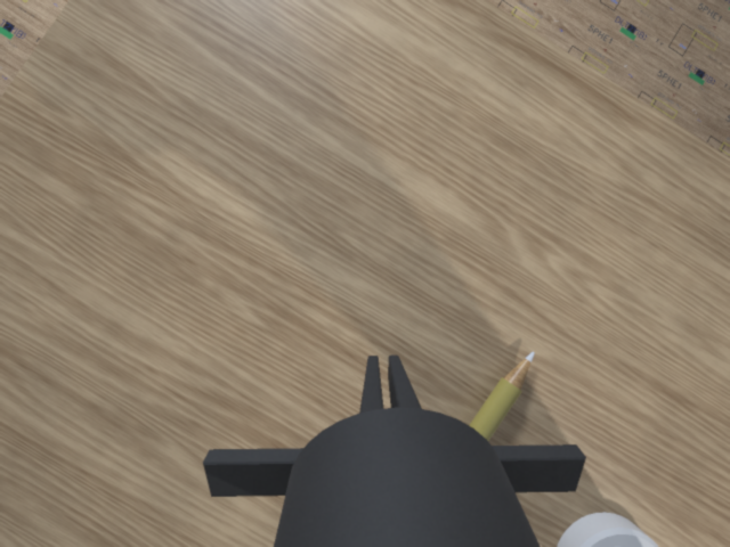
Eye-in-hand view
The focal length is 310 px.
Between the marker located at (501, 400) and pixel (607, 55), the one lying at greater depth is pixel (607, 55).
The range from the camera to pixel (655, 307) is 28.2 cm.
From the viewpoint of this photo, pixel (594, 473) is 27.6 cm away.
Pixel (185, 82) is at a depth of 27.1 cm.
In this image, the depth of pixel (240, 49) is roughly 27.4 cm.
